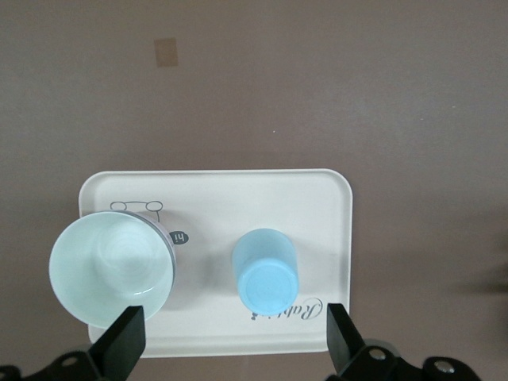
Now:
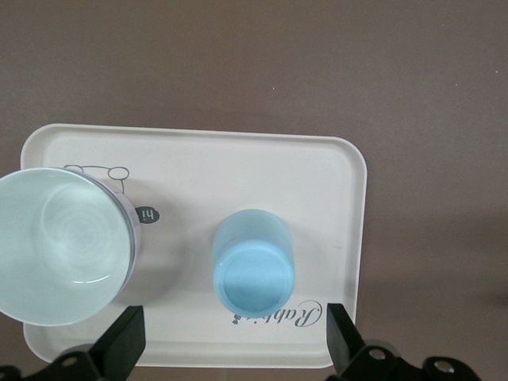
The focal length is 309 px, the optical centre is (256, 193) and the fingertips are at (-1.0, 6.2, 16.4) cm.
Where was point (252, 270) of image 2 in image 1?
[266, 280]
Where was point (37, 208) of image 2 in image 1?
[94, 240]
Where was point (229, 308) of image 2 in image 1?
[250, 309]
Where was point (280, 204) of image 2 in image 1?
[284, 223]
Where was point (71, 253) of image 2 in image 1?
[123, 272]
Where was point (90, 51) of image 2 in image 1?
[126, 111]
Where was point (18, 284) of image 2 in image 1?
[86, 297]
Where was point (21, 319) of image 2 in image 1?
[86, 322]
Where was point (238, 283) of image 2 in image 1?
[256, 291]
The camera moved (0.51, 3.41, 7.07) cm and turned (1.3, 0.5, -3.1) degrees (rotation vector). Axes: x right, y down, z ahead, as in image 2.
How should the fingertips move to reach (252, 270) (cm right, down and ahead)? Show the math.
In image 1: (266, 280)
Lens distortion: small
With the camera's turn undone = (266, 280) rotated by (-1.3, -0.5, 3.1) degrees = (258, 288)
Shift in y = 288 − 270 = 18 px
Pixels from centre = 288 − 193 = 95 px
Depth = (focal length × move down − pixels from centre × move ahead) ÷ shift = (309 × 3.41 − 95 × 7.07) ÷ 18 = (1053.69 − 671.65) ÷ 18 = 382.04 ÷ 18 = 21.2 cm
Right of the camera = (x − centre x) × depth ÷ focal length = (252 − 256) × 21.2 ÷ 309 = -0.3 cm
Down from the camera = (y − centre y) × depth ÷ focal length = (270 − 193) × 21.2 ÷ 309 = 5.3 cm
Offset = (right, down, depth) − fingertips = (-0.3, 5.3, 21.2) − (-1.0, 6.2, 16.4) = (0.7, -0.9, 4.8) cm
Would the fingertips close on that exact spot? no
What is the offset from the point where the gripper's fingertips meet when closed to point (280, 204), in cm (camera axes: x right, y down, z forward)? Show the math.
In image 1: (284, 223)
Lens distortion: small
With the camera's turn undone = (284, 223) rotated by (-1.3, -0.5, 3.1) degrees = (279, 231)
Shift in y = 231 − 204 = 27 px
Pixels from centre = 231 − 193 = 38 px
Depth = (focal length × move down − pixels from centre × move ahead) ÷ shift = (309 × 3.41 − 38 × 7.07) ÷ 27 = (1053.69 − 268.66) ÷ 27 = 785.03 ÷ 27 = 29.1 cm
Right of the camera = (x − centre x) × depth ÷ focal length = (280 − 256) × 29.1 ÷ 309 = 2.3 cm
Down from the camera = (y − centre y) × depth ÷ focal length = (204 − 193) × 29.1 ÷ 309 = 1.0 cm
Offset = (right, down, depth) − fingertips = (2.3, 1.0, 29.1) − (-1.0, 6.2, 16.4) = (3.3, -5.2, 12.7) cm
Would the fingertips close on that exact spot? no
